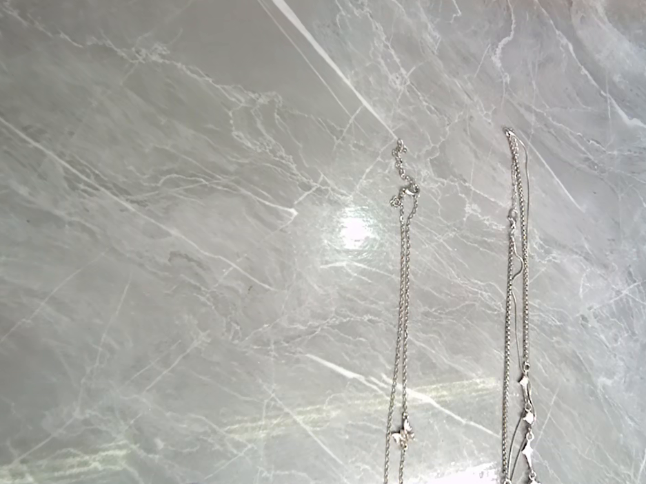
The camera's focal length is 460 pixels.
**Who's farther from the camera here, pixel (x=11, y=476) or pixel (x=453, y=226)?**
Pixel (x=453, y=226) is further away.

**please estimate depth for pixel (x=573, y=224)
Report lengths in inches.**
The depth is 11 inches.

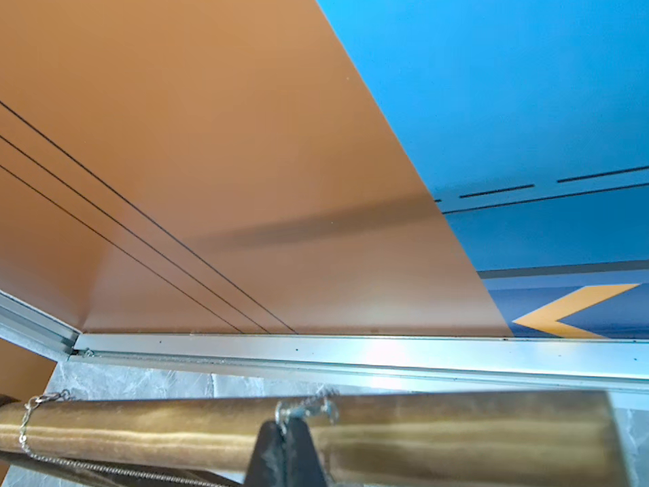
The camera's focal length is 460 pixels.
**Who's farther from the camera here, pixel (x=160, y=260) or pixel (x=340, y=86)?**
Pixel (x=160, y=260) is further away.

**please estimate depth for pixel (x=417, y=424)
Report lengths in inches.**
The depth is 4 inches.

